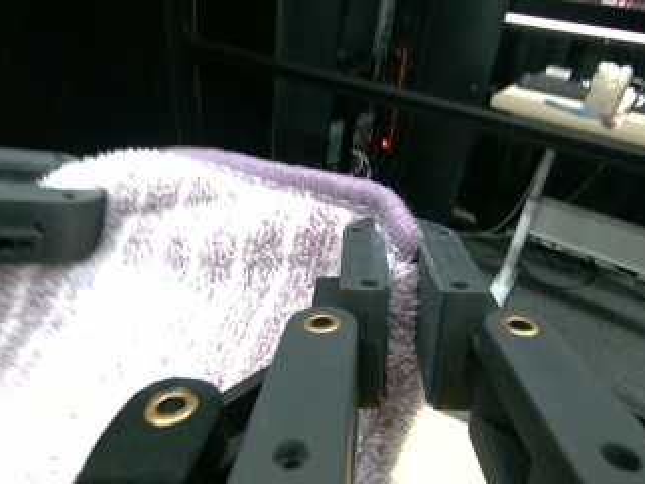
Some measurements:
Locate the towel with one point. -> <184, 293>
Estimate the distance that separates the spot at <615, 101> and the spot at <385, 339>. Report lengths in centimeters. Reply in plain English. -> ~107.1 centimetres
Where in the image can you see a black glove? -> The camera can't see the black glove from here.
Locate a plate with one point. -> I can't answer that: there isn't a plate in the photo.
